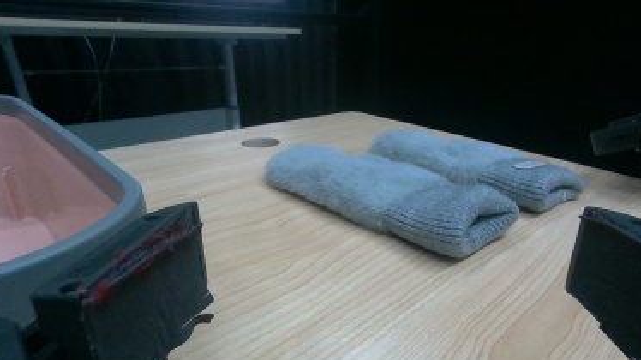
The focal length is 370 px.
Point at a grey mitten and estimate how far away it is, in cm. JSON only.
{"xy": [395, 198], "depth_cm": 27.5}
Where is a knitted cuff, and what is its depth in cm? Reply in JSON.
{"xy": [451, 218], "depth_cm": 23.5}
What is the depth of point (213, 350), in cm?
17.1
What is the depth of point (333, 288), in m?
0.22
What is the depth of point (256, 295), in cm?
20.8
